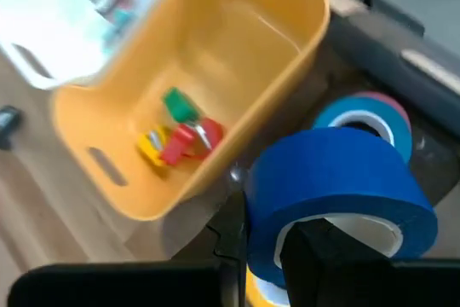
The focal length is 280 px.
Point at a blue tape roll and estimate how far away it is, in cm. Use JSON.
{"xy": [331, 174], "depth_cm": 7.1}
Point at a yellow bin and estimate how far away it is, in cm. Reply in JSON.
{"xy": [227, 49], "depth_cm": 26.4}
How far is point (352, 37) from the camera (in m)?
0.186
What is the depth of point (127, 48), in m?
0.243
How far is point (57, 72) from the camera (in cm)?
27.7
